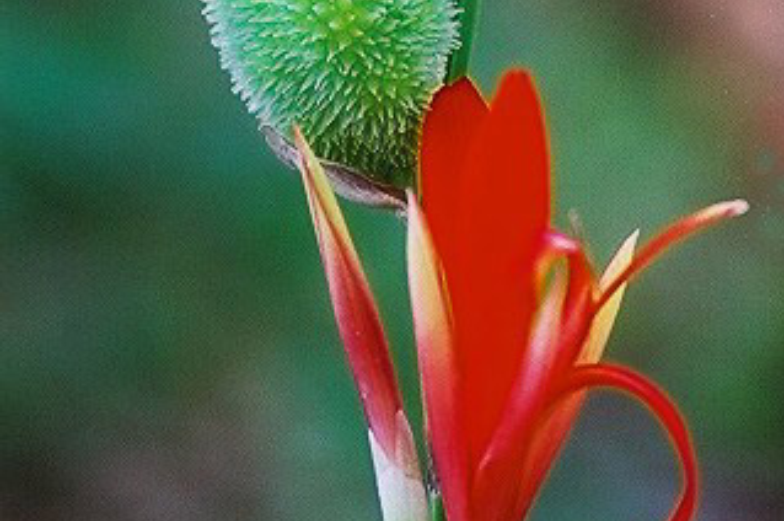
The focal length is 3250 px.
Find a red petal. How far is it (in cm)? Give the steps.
Position in the image: (497, 249)
Opposite edges: (473, 465), (517, 72)
Apparent size = √((517 − 473)² + (465 − 72)²) = 395 px
Real size ≈ 3.2 cm
Depth = focal length × real size / apparent size = 3250 × 3.2 / 395 = 26.3 cm
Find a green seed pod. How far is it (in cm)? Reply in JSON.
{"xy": [330, 8], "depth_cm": 26.5}
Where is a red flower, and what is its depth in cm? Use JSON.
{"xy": [500, 328], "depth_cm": 26.6}
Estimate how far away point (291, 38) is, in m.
0.27
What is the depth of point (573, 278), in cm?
26.4
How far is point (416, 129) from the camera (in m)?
0.27
